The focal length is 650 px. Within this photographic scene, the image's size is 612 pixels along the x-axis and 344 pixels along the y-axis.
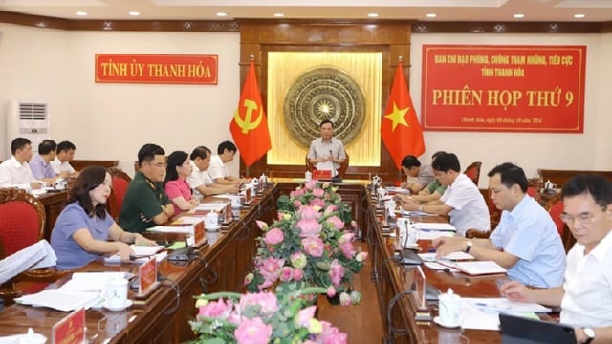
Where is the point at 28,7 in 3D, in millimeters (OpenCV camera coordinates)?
(-3001, -1782, 7000)

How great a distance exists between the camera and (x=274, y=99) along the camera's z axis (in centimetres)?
798

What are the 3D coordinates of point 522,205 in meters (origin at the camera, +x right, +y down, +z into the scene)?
(0.93, 0.15, 2.78)

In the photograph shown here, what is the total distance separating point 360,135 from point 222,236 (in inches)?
186

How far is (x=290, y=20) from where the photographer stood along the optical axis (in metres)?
7.64

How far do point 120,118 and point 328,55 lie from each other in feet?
8.79

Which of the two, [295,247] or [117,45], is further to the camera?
[117,45]

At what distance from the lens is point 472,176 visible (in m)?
6.91

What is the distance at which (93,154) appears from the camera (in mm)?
8039

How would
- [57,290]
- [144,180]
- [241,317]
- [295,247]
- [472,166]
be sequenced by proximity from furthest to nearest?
1. [472,166]
2. [144,180]
3. [295,247]
4. [57,290]
5. [241,317]

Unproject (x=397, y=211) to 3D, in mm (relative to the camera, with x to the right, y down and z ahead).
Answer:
(637, 277, 4523)

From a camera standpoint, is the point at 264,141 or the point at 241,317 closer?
the point at 241,317

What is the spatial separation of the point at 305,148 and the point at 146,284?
19.4 feet

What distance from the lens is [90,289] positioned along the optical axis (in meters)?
2.17

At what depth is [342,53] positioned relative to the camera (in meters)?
7.85

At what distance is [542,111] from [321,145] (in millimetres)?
2729

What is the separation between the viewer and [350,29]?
7637 mm

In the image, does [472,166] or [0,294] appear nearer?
[0,294]

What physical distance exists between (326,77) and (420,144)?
55.0 inches

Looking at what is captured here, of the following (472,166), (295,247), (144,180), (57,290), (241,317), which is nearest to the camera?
(241,317)

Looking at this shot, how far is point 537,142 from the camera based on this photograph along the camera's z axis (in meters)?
7.74

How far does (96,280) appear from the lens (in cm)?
229

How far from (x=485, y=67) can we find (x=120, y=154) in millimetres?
4570
